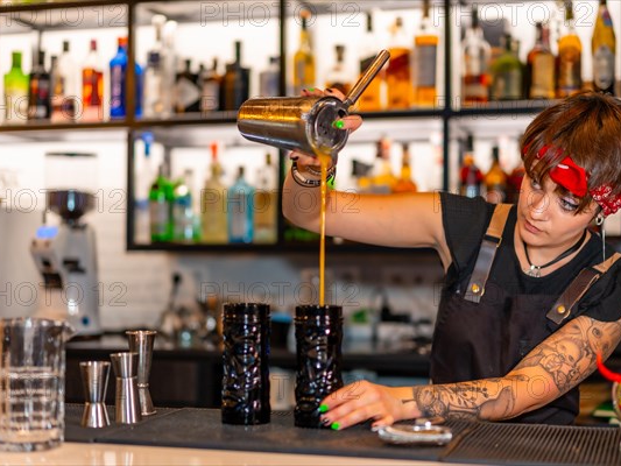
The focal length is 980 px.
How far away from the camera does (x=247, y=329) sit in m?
1.50

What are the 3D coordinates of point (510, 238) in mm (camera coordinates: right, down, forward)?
(432, 11, 2102)

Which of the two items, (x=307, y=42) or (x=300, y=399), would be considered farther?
(x=307, y=42)

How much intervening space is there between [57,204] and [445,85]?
1494mm

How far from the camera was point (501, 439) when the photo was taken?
1.41 m

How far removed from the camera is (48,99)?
3803mm

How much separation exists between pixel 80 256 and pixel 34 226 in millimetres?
327

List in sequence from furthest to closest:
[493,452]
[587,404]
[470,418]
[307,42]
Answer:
1. [307,42]
2. [587,404]
3. [470,418]
4. [493,452]

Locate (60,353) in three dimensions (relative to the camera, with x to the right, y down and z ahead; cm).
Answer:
(-34, 17, 134)

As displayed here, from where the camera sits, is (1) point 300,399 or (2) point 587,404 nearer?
(1) point 300,399

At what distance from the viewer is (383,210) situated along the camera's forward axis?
2.12m

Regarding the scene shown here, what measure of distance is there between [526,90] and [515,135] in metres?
0.21

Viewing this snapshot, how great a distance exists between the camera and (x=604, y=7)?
3269 mm

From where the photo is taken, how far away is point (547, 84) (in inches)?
129

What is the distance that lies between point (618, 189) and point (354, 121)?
545mm

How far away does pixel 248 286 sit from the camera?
3.84 m

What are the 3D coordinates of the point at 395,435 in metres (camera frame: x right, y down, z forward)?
(0.12, 0.28, 1.35)

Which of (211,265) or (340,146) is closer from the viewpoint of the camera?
(340,146)

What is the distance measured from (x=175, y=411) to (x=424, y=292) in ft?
6.98

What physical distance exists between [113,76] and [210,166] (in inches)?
19.7

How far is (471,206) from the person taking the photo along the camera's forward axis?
2129 millimetres

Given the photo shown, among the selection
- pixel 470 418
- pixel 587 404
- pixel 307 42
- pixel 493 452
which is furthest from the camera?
pixel 307 42

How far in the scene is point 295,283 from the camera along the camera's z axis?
3791mm
